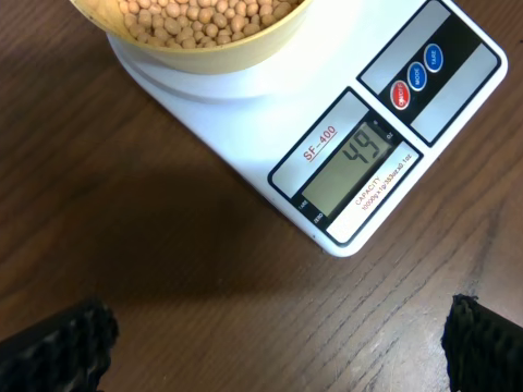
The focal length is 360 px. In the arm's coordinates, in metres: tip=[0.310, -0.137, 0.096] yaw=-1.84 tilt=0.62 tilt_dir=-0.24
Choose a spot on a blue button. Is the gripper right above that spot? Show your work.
Blue button: at (434, 56)
Spot straight below the gripper: (283, 289)
Error right in the image ~ 0.080 m
Error up in the image ~ 0.126 m
Image right, in the arm's axes = (cos(yaw), sin(yaw)) = (cos(-1.84), sin(-1.84)) = (-0.266, -0.964)
Image up, in the arm's axes = (-sin(yaw), cos(yaw)) = (0.964, -0.266)
Move = error right * image right + error up * image up = 0.080 * (-0.266, -0.964) + 0.126 * (0.964, -0.266) = (0.100, -0.111) m
Goal = tip + move = (0.310, -0.137) + (0.100, -0.111) = (0.410, -0.248) m
Distance to move = sqrt(0.100**2 + (-0.111)**2) = 0.149 m
Lined up (within 0.02 m)? 0.149 >= 0.02, so no
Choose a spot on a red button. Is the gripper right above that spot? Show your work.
Red button: at (400, 88)
Spot straight below the gripper: (283, 289)
Error right in the image ~ 0.061 m
Error up in the image ~ 0.106 m
Image right, in the arm's axes = (cos(yaw), sin(yaw)) = (cos(-1.84), sin(-1.84)) = (-0.266, -0.964)
Image up, in the arm's axes = (-sin(yaw), cos(yaw)) = (0.964, -0.266)
Move = error right * image right + error up * image up = 0.061 * (-0.266, -0.964) + 0.106 * (0.964, -0.266) = (0.086, -0.087) m
Goal = tip + move = (0.310, -0.137) + (0.086, -0.087) = (0.396, -0.224) m
Distance to move = sqrt(0.086**2 + (-0.087)**2) = 0.122 m
Lined up (within 0.02 m)? 0.122 >= 0.02, so no
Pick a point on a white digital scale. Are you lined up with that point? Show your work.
White digital scale: at (331, 121)
Spot straight below the gripper: (283, 289)
Error right in the image ~ 0.024 m
Error up in the image ~ 0.086 m
Image right, in the arm's axes = (cos(yaw), sin(yaw)) = (cos(-1.84), sin(-1.84)) = (-0.266, -0.964)
Image up, in the arm's axes = (-sin(yaw), cos(yaw)) = (0.964, -0.266)
Move = error right * image right + error up * image up = 0.024 * (-0.266, -0.964) + 0.086 * (0.964, -0.266) = (0.077, -0.046) m
Goal = tip + move = (0.310, -0.137) + (0.077, -0.046) = (0.387, -0.183) m
Distance to move = sqrt(0.077**2 + (-0.046)**2) = 0.090 m
Lined up (within 0.02 m)? 0.090 >= 0.02, so no
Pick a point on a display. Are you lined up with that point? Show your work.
Display: at (363, 150)
Spot straight below the gripper: (283, 289)
Error right in the image ~ 0.040 m
Error up in the image ~ 0.071 m
Image right, in the arm's axes = (cos(yaw), sin(yaw)) = (cos(-1.84), sin(-1.84)) = (-0.266, -0.964)
Image up, in the arm's axes = (-sin(yaw), cos(yaw)) = (0.964, -0.266)
Move = error right * image right + error up * image up = 0.040 * (-0.266, -0.964) + 0.071 * (0.964, -0.266) = (0.058, -0.057) m
Goal = tip + move = (0.310, -0.137) + (0.058, -0.057) = (0.368, -0.194) m
Distance to move = sqrt(0.058**2 + (-0.057)**2) = 0.081 m
Lined up (within 0.02 m)? 0.081 >= 0.02, so no
